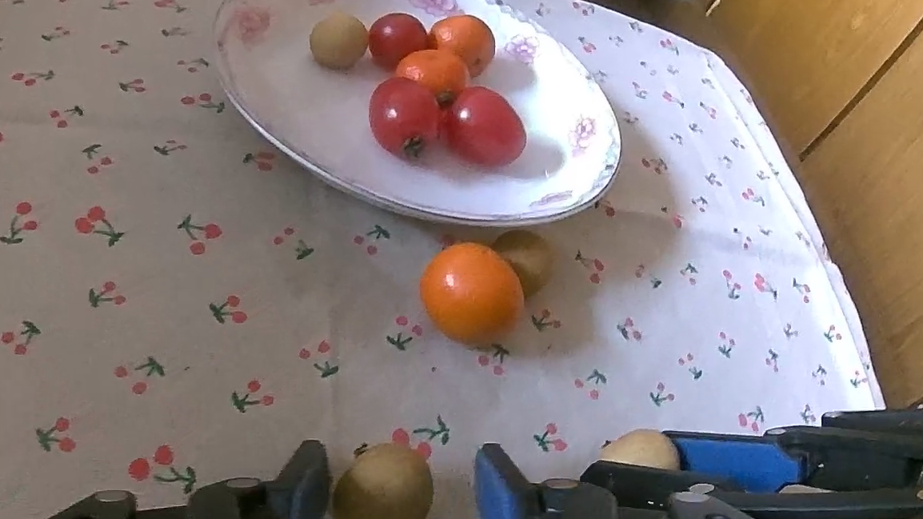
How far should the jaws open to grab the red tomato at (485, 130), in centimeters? 3.5
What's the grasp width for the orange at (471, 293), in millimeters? 31
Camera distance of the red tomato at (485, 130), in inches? 9.2
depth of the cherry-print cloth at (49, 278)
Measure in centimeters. 17.1
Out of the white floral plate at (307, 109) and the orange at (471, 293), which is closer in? orange
